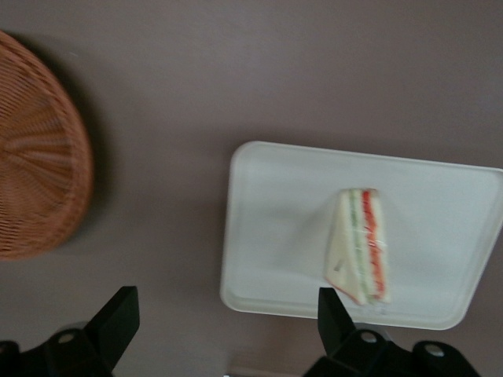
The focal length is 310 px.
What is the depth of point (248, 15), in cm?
35.1
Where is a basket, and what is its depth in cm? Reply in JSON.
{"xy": [34, 158], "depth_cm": 39.8}
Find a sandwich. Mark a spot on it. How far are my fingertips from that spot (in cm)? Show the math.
Where the fingertips would meet: pixel (231, 290), depth ≈ 16.3 cm
Sandwich: pixel (359, 243), depth ≈ 37.8 cm
Forward = object depth - fingertip depth = 37.8 - 16.3 = 21.5 cm
Right of the fingertips ≈ 14.4 cm
Down from the fingertips ≈ 1.0 cm
Distance = √(forward² + right² + down²) = √(21.5² + 14.4² + 1.0²) = 25.9 cm
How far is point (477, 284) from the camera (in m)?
0.458
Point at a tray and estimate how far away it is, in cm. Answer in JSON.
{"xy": [276, 203], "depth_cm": 42.3}
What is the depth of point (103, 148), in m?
0.404
